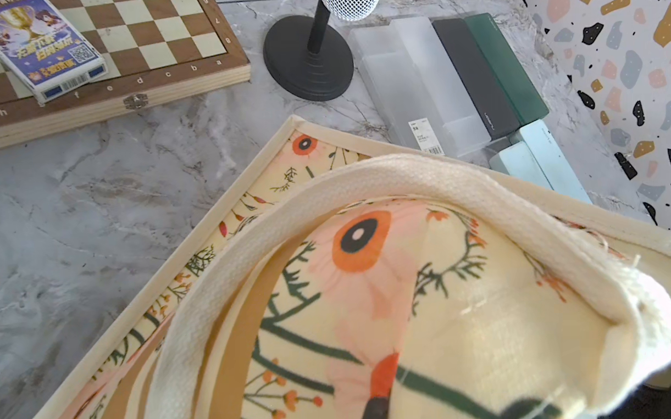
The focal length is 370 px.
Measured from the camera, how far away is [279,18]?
50.0cm

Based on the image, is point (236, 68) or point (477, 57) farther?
point (477, 57)

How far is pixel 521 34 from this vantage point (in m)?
0.650

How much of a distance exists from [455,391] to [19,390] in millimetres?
363

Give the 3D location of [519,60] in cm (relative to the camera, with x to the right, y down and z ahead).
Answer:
(33.3, -25.3, 62.0)

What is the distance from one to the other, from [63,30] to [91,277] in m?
0.202

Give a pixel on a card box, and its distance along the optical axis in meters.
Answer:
(31, 31), 0.359 meters

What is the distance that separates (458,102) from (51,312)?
48.6 cm

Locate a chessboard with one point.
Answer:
[133,31]

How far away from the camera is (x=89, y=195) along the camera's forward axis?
374 mm

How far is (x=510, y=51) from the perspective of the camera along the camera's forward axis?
0.572m

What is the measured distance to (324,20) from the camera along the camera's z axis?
0.424 m

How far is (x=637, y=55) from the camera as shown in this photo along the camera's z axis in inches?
22.57

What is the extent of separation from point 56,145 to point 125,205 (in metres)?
0.076

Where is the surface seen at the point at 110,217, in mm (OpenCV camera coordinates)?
(-197, 6, 373)

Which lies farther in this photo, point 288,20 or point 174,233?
point 288,20

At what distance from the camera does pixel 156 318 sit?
295 mm

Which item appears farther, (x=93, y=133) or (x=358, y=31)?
(x=358, y=31)

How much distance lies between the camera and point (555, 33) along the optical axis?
68.1cm
